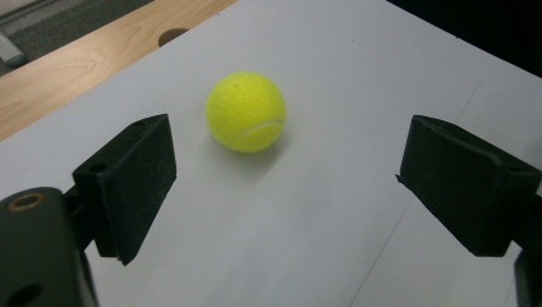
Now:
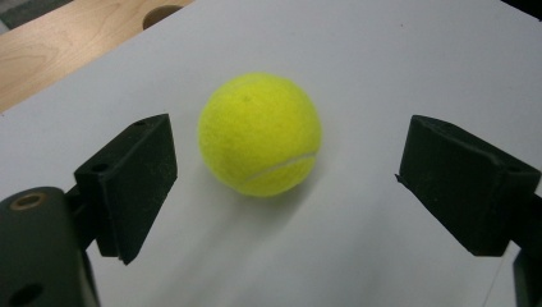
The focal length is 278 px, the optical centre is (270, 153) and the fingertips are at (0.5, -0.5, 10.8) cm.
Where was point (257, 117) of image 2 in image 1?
[242, 96]
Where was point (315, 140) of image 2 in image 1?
[280, 112]
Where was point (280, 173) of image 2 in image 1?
[258, 131]
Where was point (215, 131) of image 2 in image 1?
[217, 105]
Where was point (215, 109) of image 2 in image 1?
[217, 92]
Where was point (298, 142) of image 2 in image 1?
[269, 111]
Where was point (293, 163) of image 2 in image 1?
[266, 124]
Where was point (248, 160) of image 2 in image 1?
[238, 122]
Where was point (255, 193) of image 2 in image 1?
[242, 149]
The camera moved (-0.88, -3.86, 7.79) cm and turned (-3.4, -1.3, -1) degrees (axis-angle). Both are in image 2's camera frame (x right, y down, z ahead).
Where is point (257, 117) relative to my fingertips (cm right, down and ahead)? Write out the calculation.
In image 1: (242, 96)
Lens distortion: small
Without the rotation = (242, 96) rotated by (3.4, 1.3, 1) degrees = (249, 78)
Shift in y = 78 - 117 = -39 px
Pixels from centre = 78 - 153 = -75 px
Depth = (focal length * move down - pixels from centre * move ahead) / shift = (278 * (-3.86) - (-75) * 7.79) / (-39) = (-1073.08 - (-584.25)) / (-39) = -488.83 / (-39) = 12.5 cm
Right of the camera = (x - centre x) * depth / focal length = (257 - 270) * 12.5 / 278 = -0.6 cm
Down from the camera = (y - centre y) * depth / focal length = (117 - 153) * 12.5 / 278 = -1.6 cm
Offset = (right, down, depth) - fingertips = (-0.6, -1.6, 12.5) - (0.5, -0.5, 10.8) = (-1.1, -1.1, 1.7) cm
Between the fingers? no
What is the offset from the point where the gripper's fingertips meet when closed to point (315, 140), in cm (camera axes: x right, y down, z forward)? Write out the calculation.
In image 1: (280, 112)
Lens distortion: small
Without the rotation = (280, 112) rotated by (3.4, 1.3, 1) degrees = (287, 95)
Shift in y = 95 - 140 = -45 px
Pixels from centre = 95 - 153 = -58 px
Depth = (focal length * move down - pixels from centre * move ahead) / shift = (278 * (-3.86) - (-58) * 7.79) / (-45) = (-1073.08 - (-451.82)) / (-45) = -621.26 / (-45) = 13.8 cm
Right of the camera = (x - centre x) * depth / focal length = (315 - 270) * 13.8 / 278 = 2.2 cm
Down from the camera = (y - centre y) * depth / focal length = (140 - 153) * 13.8 / 278 = -0.6 cm
Offset = (right, down, depth) - fingertips = (2.2, -0.6, 13.8) - (0.5, -0.5, 10.8) = (1.7, -0.1, 3.0) cm
Between the fingers? no
